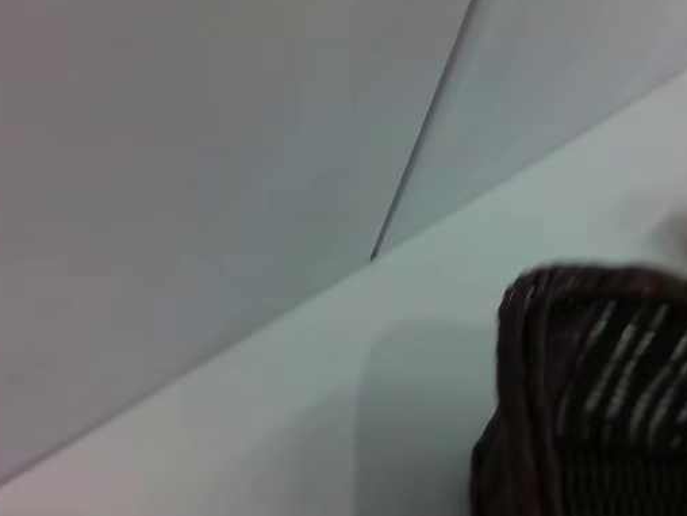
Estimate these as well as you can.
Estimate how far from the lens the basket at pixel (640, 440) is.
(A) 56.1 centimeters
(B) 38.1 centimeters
B
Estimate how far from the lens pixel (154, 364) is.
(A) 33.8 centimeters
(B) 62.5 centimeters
A
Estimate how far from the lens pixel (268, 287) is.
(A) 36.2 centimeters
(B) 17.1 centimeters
A
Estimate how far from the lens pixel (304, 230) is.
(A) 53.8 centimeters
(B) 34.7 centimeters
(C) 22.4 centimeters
B
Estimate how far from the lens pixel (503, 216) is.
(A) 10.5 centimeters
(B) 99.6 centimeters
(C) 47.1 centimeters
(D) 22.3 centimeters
C
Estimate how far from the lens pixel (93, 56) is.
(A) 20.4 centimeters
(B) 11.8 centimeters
A
